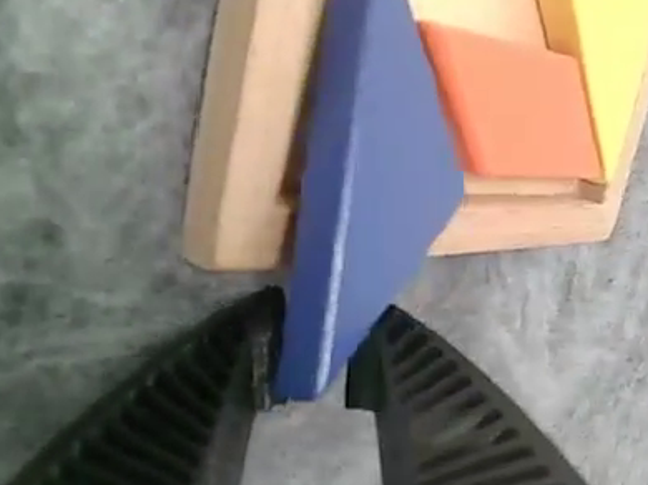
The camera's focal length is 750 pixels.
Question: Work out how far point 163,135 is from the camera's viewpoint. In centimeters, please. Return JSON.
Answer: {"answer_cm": 10.7}

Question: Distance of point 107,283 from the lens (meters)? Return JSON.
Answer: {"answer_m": 0.108}

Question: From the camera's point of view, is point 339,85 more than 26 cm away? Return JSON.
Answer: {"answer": false}

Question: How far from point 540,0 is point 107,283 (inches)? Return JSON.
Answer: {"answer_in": 4.1}

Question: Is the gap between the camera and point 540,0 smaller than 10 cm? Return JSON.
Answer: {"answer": false}

